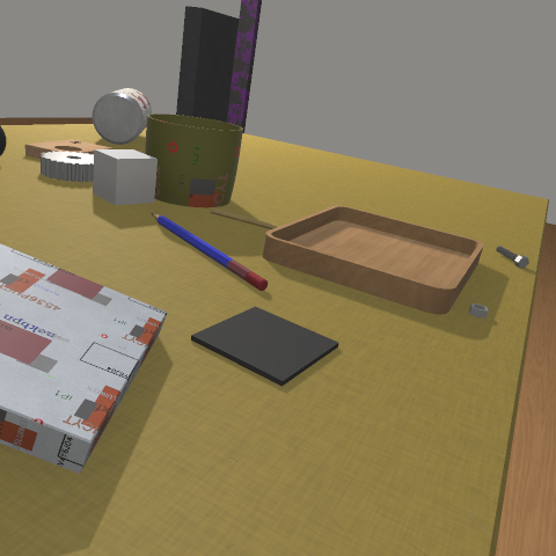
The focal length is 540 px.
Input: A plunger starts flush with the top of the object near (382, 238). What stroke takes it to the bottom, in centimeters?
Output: 1.3
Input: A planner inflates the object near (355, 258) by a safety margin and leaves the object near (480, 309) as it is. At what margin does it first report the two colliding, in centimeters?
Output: 1.0
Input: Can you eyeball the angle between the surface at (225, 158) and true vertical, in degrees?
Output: 1
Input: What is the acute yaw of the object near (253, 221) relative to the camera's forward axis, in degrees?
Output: 71
